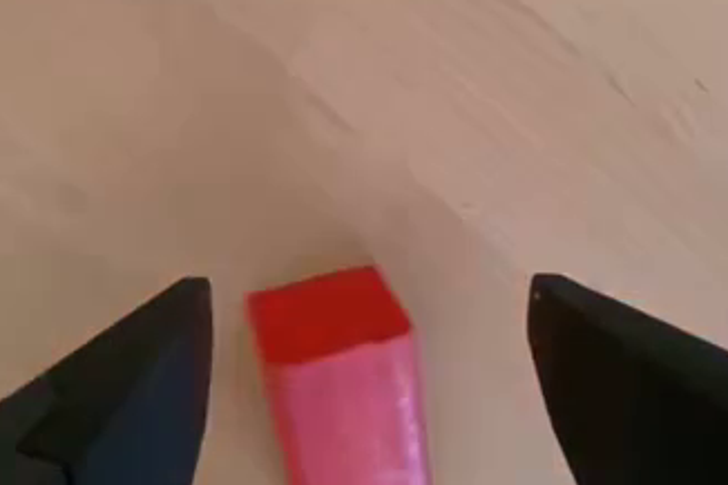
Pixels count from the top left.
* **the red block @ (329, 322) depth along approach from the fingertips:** 2 cm
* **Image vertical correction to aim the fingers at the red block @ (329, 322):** Down
